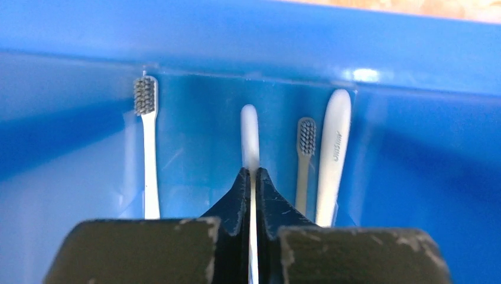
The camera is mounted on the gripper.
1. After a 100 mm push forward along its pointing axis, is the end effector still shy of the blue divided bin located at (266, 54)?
no
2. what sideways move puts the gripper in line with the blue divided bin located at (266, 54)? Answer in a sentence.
I'd say 7 mm to the right.
